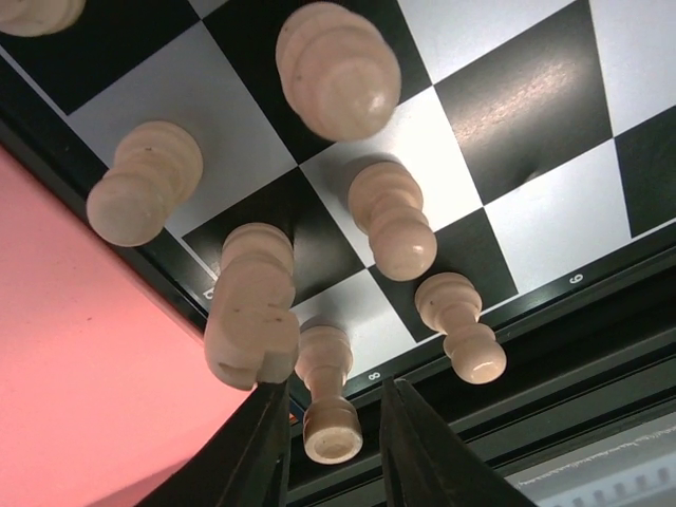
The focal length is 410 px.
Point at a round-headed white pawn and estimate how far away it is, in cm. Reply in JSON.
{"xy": [153, 174], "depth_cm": 6.6}
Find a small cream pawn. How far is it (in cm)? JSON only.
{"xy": [447, 300], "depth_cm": 10.2}
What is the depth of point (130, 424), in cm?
14.5
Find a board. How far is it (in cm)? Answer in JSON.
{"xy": [531, 129], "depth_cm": 8.9}
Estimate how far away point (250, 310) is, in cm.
7.2
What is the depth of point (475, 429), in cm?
17.6
